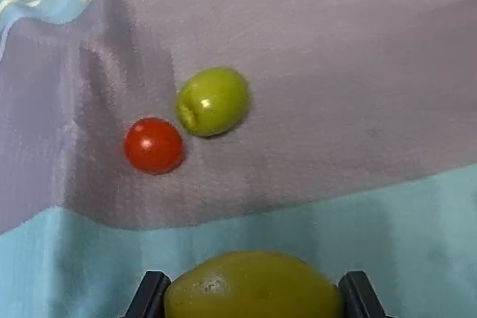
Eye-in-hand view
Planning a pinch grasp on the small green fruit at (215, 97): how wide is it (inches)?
Approximately 1.6 in.
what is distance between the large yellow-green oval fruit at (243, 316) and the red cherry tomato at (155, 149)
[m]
Roughly 0.126 m in a straight line.
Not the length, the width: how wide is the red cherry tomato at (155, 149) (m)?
Approximately 0.029 m.
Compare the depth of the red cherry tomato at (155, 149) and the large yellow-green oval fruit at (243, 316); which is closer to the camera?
the large yellow-green oval fruit
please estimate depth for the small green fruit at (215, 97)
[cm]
About 21.9 cm from the camera.
